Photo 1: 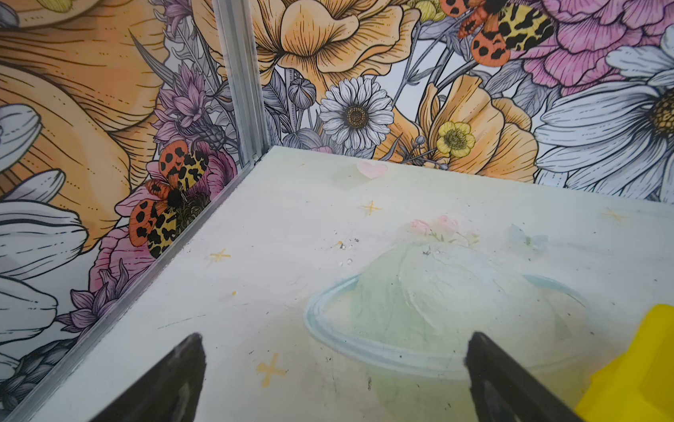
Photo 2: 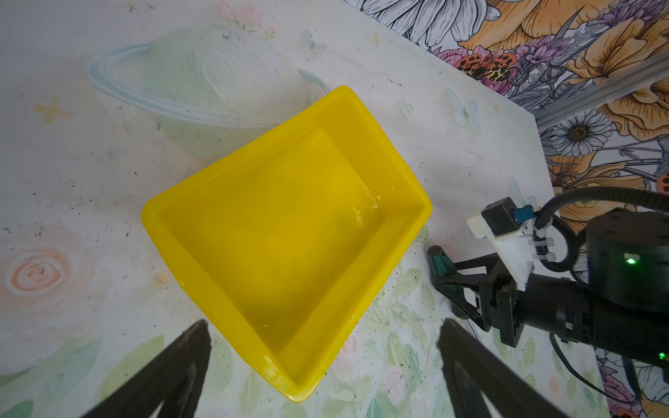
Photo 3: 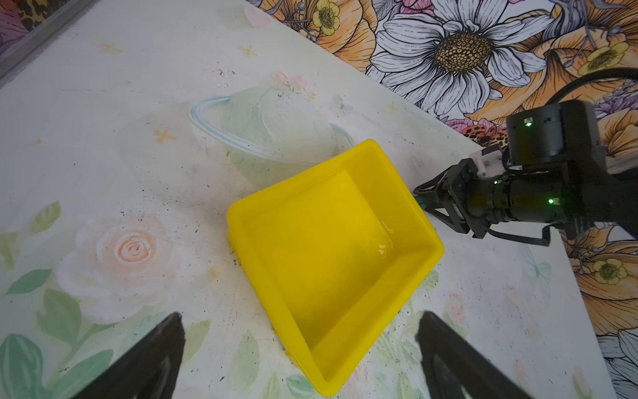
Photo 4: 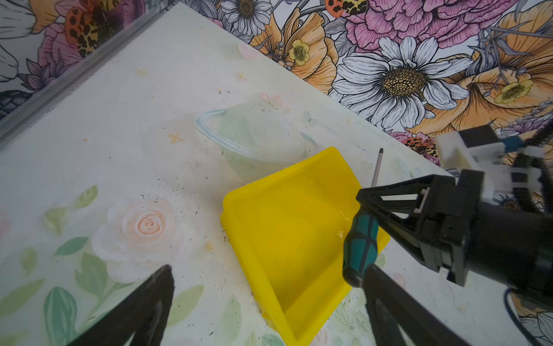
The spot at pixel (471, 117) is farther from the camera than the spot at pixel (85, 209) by 31.8 cm.
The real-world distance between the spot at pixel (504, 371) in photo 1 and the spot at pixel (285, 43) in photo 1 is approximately 46.6 cm.
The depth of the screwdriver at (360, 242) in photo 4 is 19.8 cm.
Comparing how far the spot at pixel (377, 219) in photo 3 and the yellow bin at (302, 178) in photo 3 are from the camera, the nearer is the yellow bin at (302, 178) in photo 3.
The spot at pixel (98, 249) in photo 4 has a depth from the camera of 22.5 cm.
